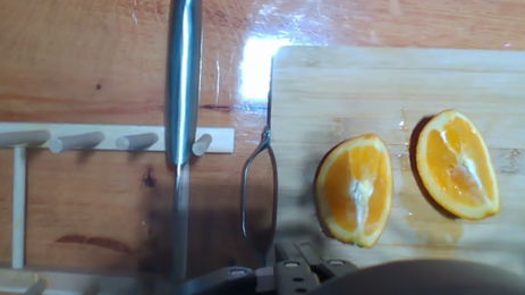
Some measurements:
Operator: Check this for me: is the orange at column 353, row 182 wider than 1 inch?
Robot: Yes
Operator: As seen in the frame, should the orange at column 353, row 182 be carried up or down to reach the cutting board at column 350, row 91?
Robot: Up
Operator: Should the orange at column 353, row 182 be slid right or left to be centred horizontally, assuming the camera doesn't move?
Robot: Left
